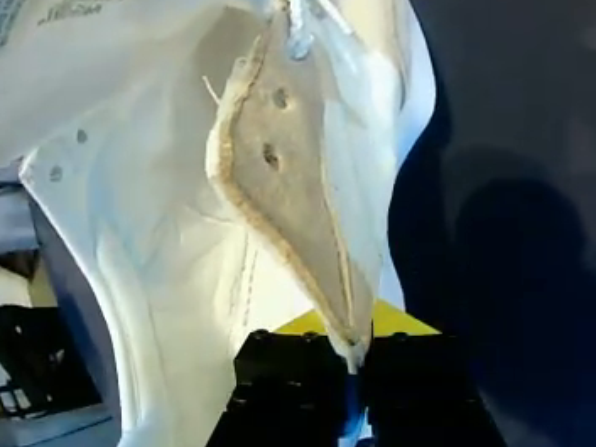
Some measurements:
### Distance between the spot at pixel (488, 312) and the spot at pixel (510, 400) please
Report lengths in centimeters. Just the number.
6.2

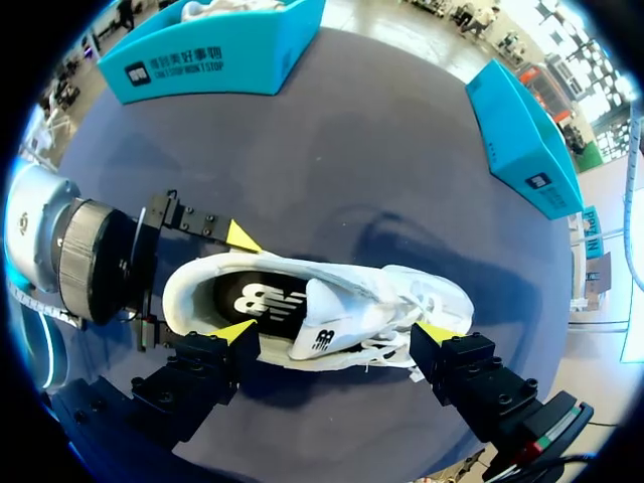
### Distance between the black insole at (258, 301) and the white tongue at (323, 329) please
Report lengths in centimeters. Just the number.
7.8

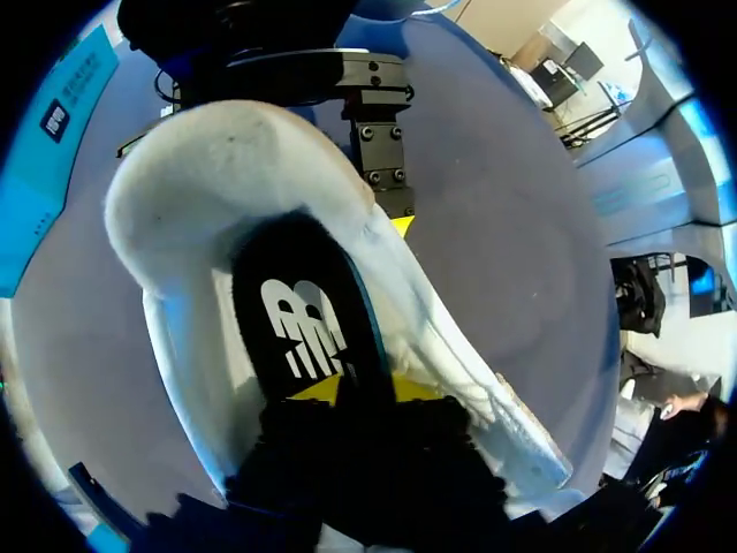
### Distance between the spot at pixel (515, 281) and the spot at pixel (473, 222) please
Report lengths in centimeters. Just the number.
5.9

